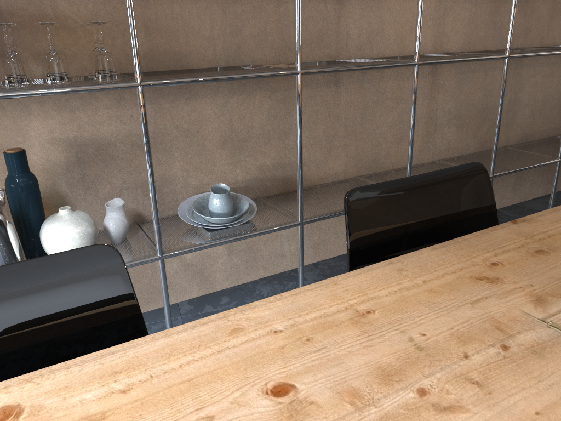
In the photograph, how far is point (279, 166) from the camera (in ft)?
7.31

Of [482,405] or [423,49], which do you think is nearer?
[482,405]

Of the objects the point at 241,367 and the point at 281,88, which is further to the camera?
the point at 281,88

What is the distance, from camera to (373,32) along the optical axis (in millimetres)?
2270

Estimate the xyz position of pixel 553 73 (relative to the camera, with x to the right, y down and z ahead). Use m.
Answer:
(1.70, -0.85, 3.03)

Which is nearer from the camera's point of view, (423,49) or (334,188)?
(334,188)

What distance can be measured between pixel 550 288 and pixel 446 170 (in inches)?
15.8

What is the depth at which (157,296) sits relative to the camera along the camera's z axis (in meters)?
2.11

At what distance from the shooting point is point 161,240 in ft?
5.37

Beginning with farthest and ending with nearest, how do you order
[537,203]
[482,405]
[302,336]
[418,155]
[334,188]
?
[537,203] → [418,155] → [334,188] → [302,336] → [482,405]

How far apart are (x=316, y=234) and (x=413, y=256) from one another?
1.54 meters

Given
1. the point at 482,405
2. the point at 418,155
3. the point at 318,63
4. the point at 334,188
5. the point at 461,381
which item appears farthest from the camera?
the point at 418,155

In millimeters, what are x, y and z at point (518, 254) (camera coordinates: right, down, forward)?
(449, 85, 915)

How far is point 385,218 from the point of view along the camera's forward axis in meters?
1.03

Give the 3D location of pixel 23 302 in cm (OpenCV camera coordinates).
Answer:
(-38, 14, 72)

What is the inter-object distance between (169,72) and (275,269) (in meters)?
1.09

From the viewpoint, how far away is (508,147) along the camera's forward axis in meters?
2.97

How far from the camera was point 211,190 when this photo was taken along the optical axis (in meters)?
1.84

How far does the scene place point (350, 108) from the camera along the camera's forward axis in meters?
2.33

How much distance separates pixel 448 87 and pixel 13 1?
2.05 meters

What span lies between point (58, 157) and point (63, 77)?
0.42 m

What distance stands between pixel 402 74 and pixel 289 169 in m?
0.77

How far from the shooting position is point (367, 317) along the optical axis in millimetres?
731
